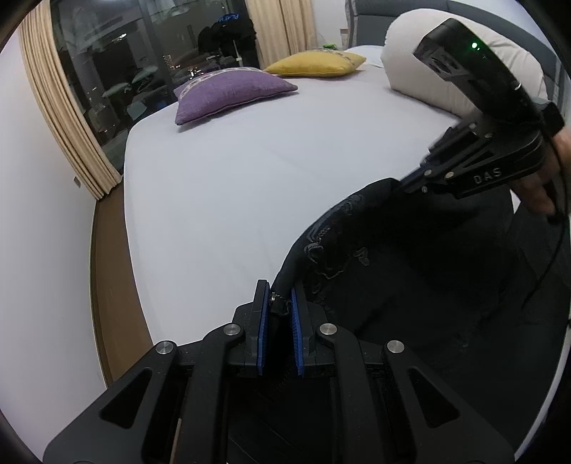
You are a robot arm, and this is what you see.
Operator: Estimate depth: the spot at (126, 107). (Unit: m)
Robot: It's about 2.268m away.
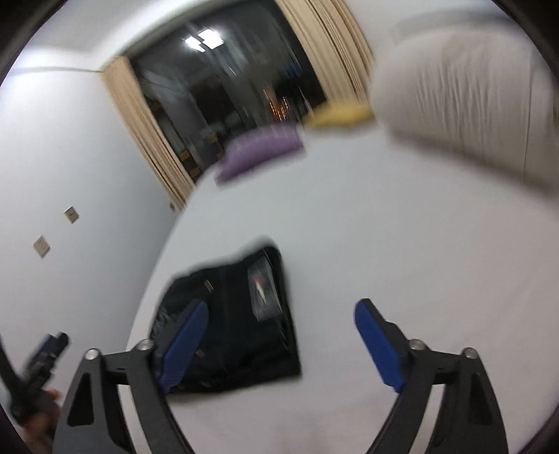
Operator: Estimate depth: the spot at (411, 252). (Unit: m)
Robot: It's about 0.293m away.
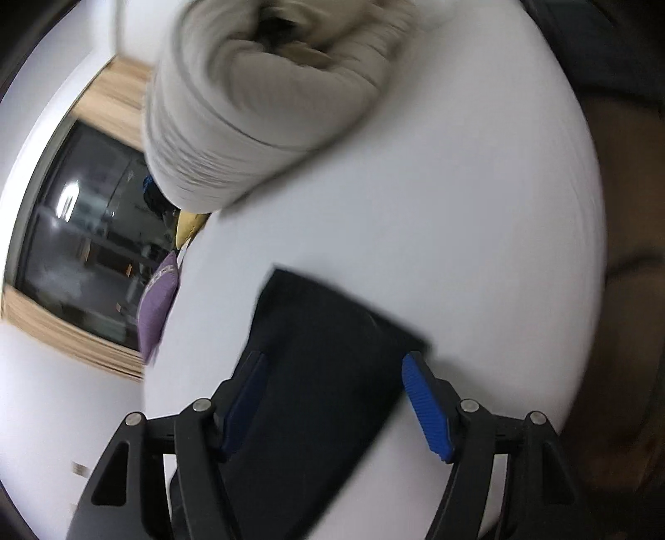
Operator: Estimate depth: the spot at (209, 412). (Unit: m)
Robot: It's about 0.074m away.
